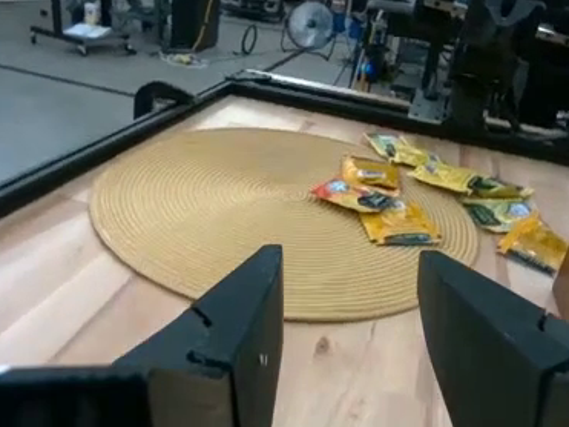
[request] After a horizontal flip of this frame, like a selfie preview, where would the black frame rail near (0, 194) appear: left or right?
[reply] right
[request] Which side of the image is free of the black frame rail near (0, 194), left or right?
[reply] right
